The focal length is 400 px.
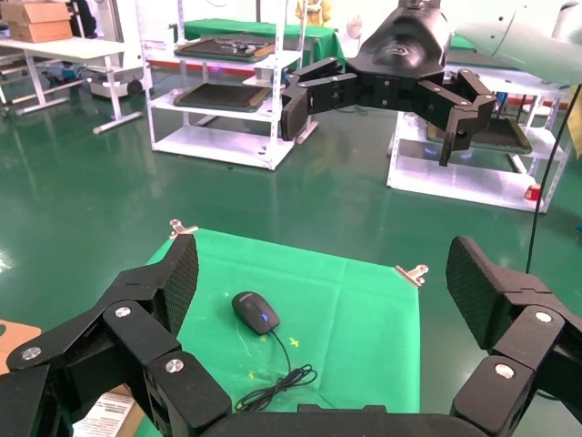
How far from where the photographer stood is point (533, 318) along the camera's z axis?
0.102 m

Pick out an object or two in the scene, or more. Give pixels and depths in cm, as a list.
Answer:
- black mouse (255,312): 71.4 cm

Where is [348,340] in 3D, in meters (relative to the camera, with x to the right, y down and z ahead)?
(0.106, 0.222, 0.717)

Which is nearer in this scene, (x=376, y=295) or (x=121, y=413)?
(x=121, y=413)

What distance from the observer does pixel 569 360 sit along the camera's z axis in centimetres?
9.5

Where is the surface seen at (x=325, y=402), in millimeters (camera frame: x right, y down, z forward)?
(54, 289, 613)

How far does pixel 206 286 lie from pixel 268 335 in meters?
0.183

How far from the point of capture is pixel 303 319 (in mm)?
757

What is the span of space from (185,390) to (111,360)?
0.106ft

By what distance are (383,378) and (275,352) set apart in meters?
0.187

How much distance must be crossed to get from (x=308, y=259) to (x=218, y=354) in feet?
1.027

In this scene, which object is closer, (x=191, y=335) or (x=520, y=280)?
(x=520, y=280)

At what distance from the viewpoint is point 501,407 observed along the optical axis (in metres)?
0.075

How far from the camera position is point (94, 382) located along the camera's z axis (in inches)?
3.94

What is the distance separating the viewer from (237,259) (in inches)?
35.25

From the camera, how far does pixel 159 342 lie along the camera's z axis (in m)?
0.094

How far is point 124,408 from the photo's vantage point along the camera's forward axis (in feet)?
1.946

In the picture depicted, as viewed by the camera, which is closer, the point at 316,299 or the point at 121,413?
the point at 121,413
